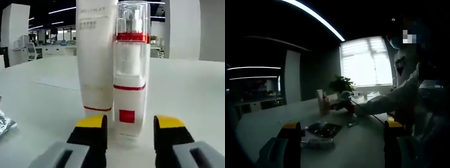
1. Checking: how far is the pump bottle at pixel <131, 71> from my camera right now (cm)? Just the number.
10.4
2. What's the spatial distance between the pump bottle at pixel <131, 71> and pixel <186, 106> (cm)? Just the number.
17.4
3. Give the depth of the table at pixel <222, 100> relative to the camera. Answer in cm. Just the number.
19.4
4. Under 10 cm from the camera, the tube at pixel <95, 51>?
no
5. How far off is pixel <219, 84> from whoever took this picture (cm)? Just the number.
27.4
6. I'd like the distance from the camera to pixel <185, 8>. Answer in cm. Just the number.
181.1
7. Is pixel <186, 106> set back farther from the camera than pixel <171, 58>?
no
